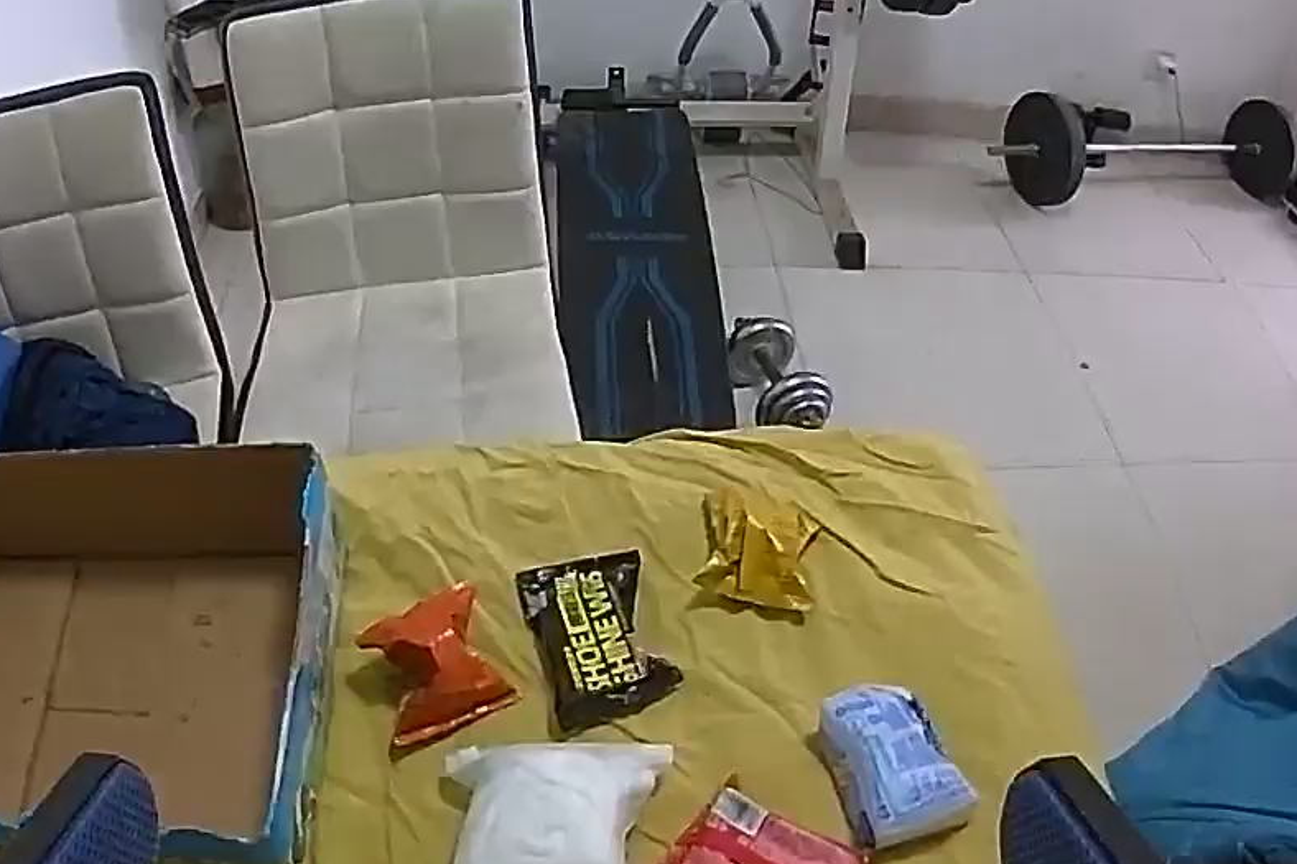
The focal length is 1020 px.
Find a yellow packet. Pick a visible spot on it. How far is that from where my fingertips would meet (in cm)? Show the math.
Where the fingertips would meet: pixel (582, 756), depth ≈ 12.9 cm
Yellow packet: pixel (756, 558), depth ≈ 66.3 cm
Ahead = object depth − fingertip depth = 66.3 − 12.9 = 53.4 cm
Right of the fingertips ≈ 11.9 cm
Down from the fingertips ≈ 1.8 cm
Total distance = √(ahead² + right² + down²) = √(53.4² + 11.9² + 1.8²) = 54.7 cm
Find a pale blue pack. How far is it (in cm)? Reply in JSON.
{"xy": [892, 767], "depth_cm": 54.2}
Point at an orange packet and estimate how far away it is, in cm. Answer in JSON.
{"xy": [435, 665], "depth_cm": 60.0}
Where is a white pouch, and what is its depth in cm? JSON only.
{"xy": [547, 833], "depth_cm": 51.9}
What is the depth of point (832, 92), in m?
2.143
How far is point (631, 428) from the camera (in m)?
1.659
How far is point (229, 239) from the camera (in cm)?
222.0
